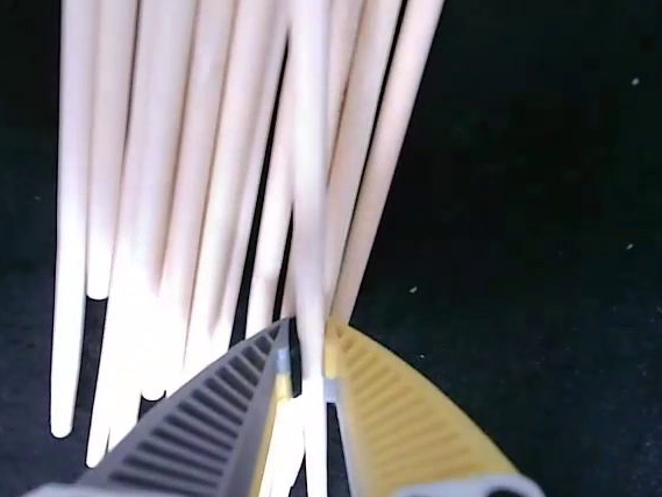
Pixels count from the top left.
**Question:** How far off is the surface at 388,353 from the surface at 184,206 (mm)? Format: JSON
**Answer:** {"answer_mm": 52}

**Question:** So which is further, the surface at 406,402 or the surface at 545,271? Format: JSON
**Answer:** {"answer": "surface at 545,271"}

**Question:** The surface at 388,353 is how far from the camera (mm)? Format: JSON
**Answer:** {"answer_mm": 112}

**Question:** How far into the scene is the surface at 588,339, counting from the camera (mm)? Format: JSON
**Answer:** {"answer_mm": 133}

**Question:** How far does the camera sit from the surface at 12,73 (mm)? Format: JSON
**Answer:** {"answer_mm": 94}

